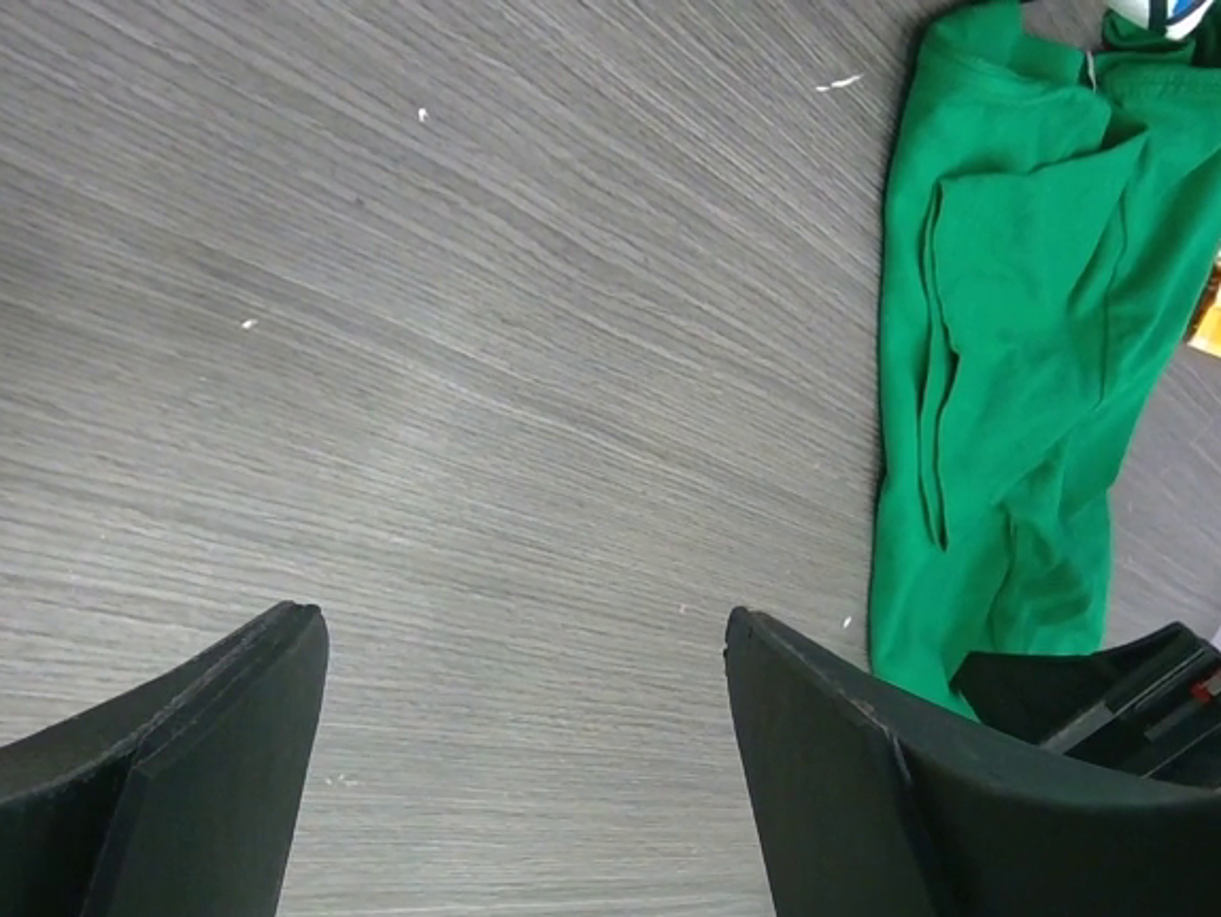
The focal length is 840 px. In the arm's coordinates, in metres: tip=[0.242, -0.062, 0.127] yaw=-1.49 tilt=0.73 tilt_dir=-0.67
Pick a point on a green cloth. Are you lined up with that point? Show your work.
Green cloth: at (1054, 192)
Spot straight below the gripper: (320, 455)
Error right in the image: about 0.309 m
Error up in the image: about 0.072 m
Image right, in the arm's axes = (cos(yaw), sin(yaw)) = (cos(-1.49), sin(-1.49)) = (0.081, -0.997)
Image up, in the arm's axes = (-sin(yaw), cos(yaw)) = (0.997, 0.081)
Move = error right * image right + error up * image up = 0.309 * (0.081, -0.997) + 0.072 * (0.997, 0.081) = (0.097, -0.302) m
New position = tip + move = (0.242, -0.062) + (0.097, -0.302) = (0.339, -0.364) m
Length of the move = sqrt(0.097^2 + (-0.302)^2) = 0.317 m
Lined up (within 0.02 m)? 0.317 >= 0.02, so no
